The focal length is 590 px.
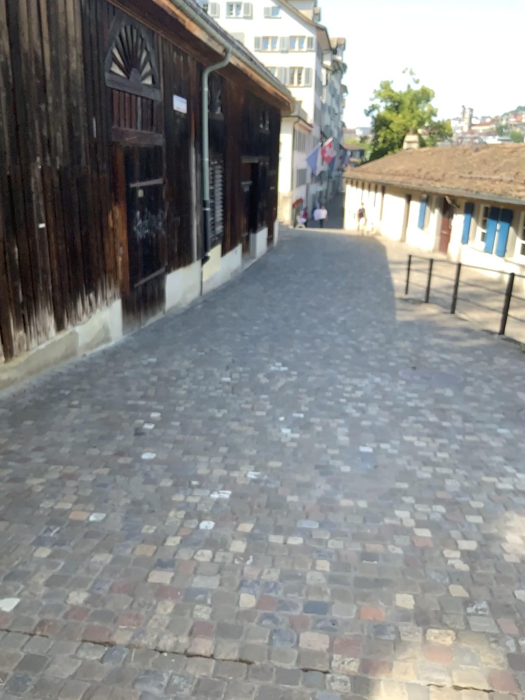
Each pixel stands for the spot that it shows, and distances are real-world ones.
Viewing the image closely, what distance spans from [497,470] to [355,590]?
185cm

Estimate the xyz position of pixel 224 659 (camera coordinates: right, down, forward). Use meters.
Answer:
(-0.14, 1.11, 2.10)

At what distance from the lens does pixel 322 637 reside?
222 centimetres

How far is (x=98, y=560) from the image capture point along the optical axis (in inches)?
107

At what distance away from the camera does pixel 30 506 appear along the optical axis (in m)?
3.23

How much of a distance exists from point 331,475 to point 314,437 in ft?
2.37

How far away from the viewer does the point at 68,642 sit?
2184 mm

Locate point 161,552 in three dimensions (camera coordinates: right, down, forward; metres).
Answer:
(-0.49, 0.97, 2.80)

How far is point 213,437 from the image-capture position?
4395 mm

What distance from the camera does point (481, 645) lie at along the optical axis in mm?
2197

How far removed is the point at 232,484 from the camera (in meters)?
3.59

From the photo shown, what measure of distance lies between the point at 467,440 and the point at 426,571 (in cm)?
202

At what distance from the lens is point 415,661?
2104 millimetres

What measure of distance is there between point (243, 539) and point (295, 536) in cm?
26

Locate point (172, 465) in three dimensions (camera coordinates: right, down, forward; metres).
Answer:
(-0.60, 0.77, 3.86)

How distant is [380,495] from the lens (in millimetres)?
3486
